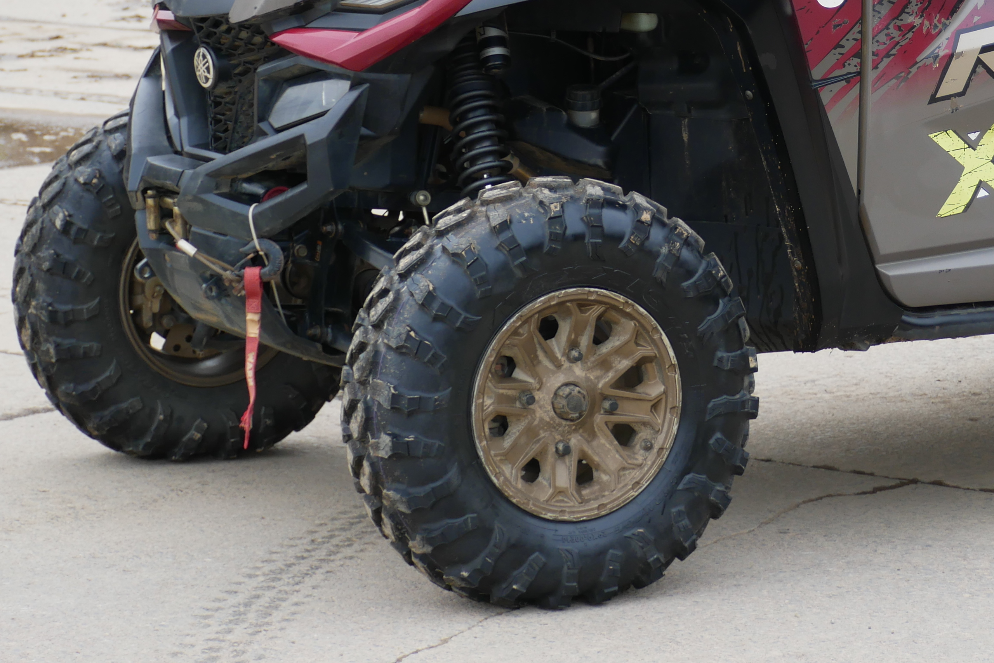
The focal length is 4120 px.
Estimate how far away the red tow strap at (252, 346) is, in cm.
730.1
